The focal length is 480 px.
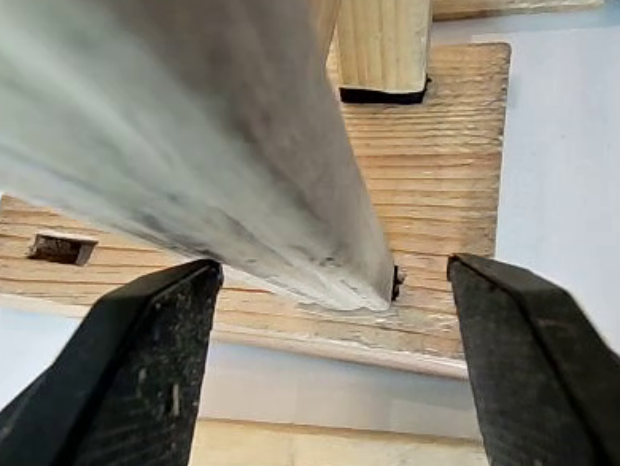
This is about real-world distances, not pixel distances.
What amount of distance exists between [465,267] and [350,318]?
0.077m

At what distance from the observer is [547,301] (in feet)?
0.232

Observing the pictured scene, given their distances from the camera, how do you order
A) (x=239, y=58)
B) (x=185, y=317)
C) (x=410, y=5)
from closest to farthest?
(x=239, y=58), (x=185, y=317), (x=410, y=5)

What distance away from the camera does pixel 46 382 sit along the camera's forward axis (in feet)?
0.199

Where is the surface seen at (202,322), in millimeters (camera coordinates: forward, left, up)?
(89, 20, -16)

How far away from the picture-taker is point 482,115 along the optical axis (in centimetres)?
18.6

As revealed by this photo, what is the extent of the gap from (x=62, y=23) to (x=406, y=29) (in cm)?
15.0

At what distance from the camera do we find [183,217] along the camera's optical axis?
0.076m

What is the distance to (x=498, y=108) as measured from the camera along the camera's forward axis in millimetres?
185

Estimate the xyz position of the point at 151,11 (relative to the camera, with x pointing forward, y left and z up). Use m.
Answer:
(0.045, 0.015, 0.020)

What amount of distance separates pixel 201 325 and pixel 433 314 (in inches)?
3.63

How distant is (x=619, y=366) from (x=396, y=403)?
0.126m

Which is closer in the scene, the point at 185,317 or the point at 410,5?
the point at 185,317

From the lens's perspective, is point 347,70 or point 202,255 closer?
point 202,255

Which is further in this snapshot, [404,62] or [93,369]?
[404,62]

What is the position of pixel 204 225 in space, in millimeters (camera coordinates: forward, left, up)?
(80, 18, 1)

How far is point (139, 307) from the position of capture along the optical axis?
72 mm

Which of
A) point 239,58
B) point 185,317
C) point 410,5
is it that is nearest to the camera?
point 239,58

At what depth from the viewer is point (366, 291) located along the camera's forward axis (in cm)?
13.9

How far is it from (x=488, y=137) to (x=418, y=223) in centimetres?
4.4

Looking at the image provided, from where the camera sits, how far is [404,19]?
16.9cm

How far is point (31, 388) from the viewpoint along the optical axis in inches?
2.43
